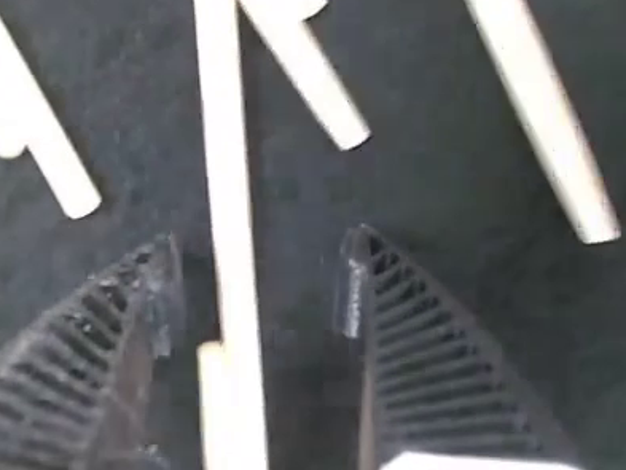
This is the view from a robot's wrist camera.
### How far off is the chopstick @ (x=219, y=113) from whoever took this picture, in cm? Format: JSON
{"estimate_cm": 12.3}

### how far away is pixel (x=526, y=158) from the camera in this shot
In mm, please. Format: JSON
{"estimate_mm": 140}

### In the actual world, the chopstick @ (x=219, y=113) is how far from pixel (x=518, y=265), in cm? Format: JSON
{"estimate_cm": 6.6}

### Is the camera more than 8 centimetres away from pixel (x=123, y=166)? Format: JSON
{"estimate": true}

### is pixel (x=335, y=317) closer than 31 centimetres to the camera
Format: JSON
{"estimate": true}

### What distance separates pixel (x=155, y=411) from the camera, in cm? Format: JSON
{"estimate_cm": 13.6}

